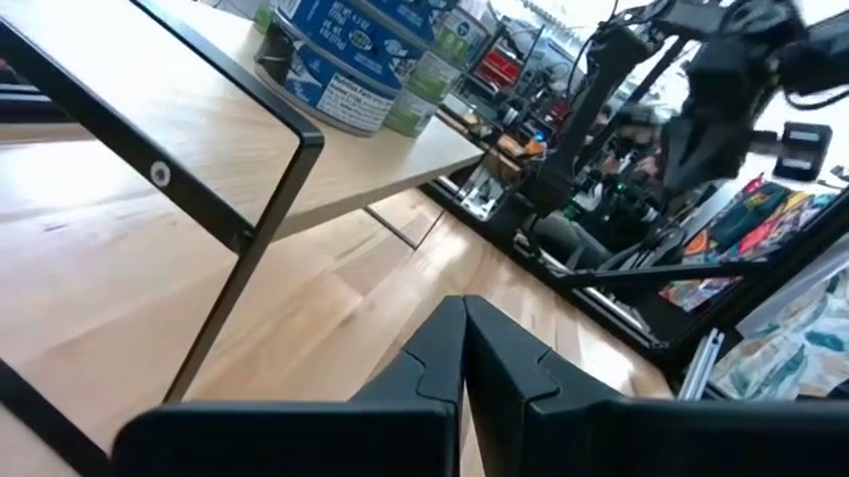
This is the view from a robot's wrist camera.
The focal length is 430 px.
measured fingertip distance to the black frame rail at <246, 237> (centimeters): 7
